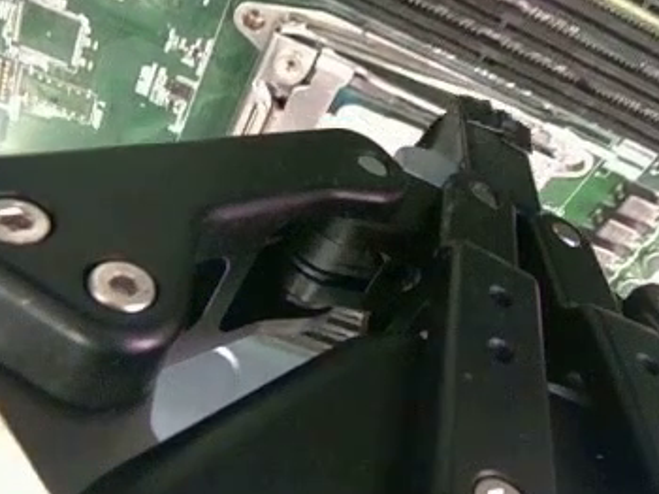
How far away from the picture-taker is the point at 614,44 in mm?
171

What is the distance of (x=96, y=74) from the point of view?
20.3cm

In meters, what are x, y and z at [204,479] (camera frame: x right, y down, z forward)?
(-0.010, 0.019, 0.064)

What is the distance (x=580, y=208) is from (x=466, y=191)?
0.11 m

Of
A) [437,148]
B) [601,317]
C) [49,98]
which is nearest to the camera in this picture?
[601,317]

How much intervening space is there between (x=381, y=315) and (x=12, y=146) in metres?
0.16

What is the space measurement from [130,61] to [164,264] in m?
0.14

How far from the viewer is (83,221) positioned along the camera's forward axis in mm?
78

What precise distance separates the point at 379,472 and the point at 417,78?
0.430 ft

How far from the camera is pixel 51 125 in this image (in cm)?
21.7

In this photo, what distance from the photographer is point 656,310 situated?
0.11 metres

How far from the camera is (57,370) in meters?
0.07

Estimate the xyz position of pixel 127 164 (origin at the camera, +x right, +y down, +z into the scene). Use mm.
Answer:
(-23, -9, 87)

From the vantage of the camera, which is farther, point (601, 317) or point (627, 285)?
point (627, 285)

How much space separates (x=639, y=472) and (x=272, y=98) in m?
0.14

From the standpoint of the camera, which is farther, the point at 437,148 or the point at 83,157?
the point at 437,148

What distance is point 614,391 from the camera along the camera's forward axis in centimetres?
8.4

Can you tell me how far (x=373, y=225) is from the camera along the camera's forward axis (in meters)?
0.11

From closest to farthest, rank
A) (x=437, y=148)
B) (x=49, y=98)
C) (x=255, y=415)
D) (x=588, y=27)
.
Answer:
(x=255, y=415) → (x=437, y=148) → (x=588, y=27) → (x=49, y=98)

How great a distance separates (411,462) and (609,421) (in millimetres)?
27

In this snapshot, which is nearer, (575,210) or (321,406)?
(321,406)

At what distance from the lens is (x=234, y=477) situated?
0.07 m

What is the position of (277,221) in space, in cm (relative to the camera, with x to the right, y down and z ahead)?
(-0.6, -0.3, 9.6)
